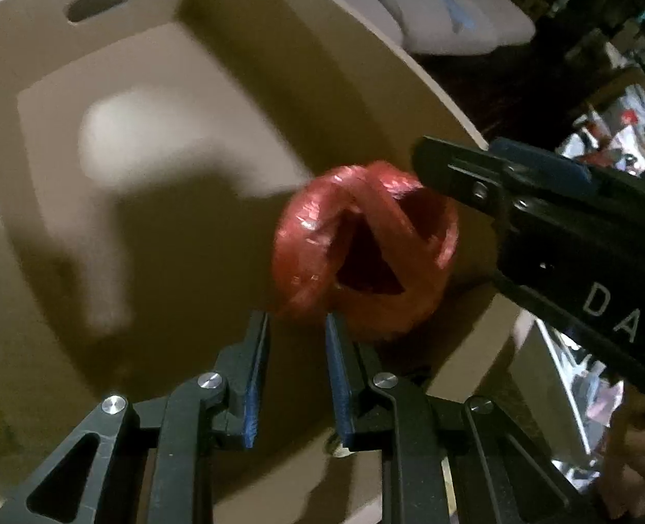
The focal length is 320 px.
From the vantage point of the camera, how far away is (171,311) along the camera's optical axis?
16.5 cm

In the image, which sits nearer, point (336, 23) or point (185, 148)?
point (336, 23)

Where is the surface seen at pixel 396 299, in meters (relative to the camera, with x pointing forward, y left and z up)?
(0.124, -0.030, -0.015)

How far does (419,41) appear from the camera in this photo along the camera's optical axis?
2.062 ft

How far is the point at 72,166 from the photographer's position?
165 millimetres

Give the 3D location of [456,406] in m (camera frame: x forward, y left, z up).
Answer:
(0.074, -0.036, -0.039)

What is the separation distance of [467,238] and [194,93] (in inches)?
8.54

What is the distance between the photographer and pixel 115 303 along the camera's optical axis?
0.156 metres

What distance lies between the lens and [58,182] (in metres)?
0.159

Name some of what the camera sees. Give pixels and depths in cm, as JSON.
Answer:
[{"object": "large open cardboard box", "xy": [41, 268], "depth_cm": 14.3}]

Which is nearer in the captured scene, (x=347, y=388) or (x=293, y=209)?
(x=347, y=388)

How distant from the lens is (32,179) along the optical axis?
15.1 cm

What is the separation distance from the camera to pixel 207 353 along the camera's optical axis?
6.43 inches

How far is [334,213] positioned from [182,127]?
149 millimetres

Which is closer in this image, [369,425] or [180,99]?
[369,425]

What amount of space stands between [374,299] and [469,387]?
0.052m

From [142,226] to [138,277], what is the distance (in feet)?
0.105

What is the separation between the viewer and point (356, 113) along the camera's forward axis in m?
0.172
